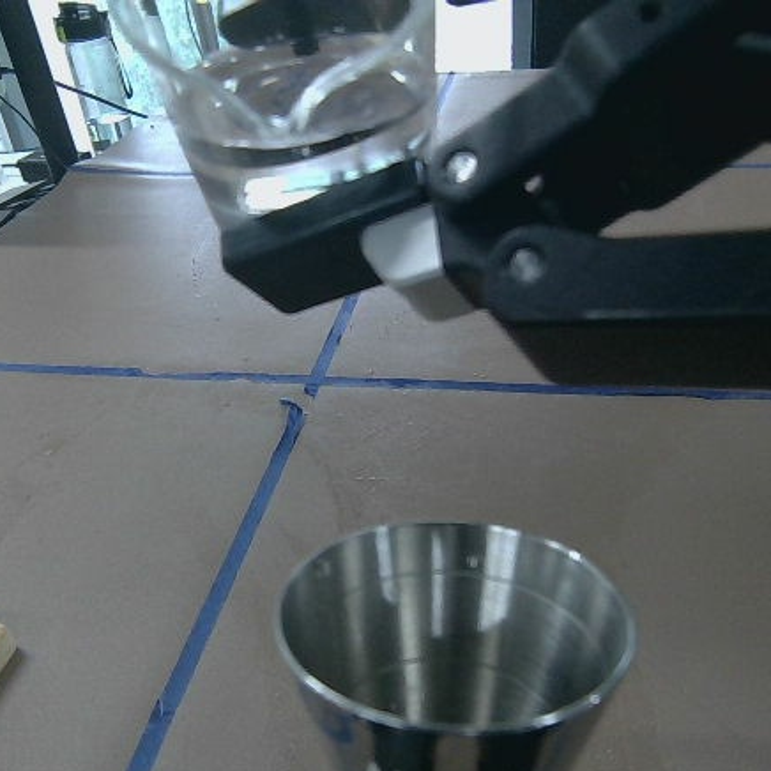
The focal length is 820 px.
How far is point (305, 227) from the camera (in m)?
0.136
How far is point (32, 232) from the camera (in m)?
0.822
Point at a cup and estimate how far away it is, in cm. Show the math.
Location: (294, 98)
Opposite edges: (168, 114), (434, 114)
Span in the image = 434 − 168 = 266 px
True span ≈ 4.4 cm
Depth = focal length × true span ÷ span in the image = 820 × 4.4 ÷ 266 = 13.6 cm
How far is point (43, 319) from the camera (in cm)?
67.2
